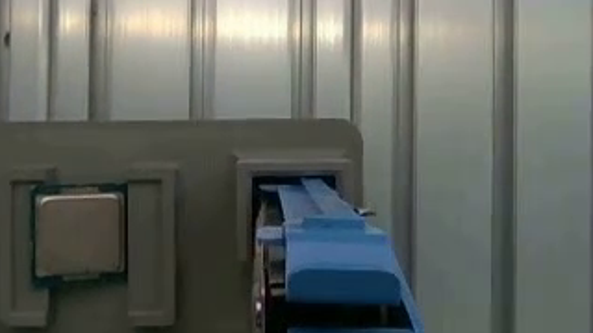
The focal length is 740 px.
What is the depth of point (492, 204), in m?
0.292
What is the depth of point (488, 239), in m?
0.289
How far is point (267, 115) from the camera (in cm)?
28.8
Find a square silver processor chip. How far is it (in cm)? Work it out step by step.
Pixel: (80, 224)
Edges: (36, 234), (123, 234)
Apparent size = 123 - 36 = 87 px
Actual size ≈ 3.1 cm
Distance from the camera = focal length · actual size / apparent size = 740 · 3.1 / 87 = 26.4 cm
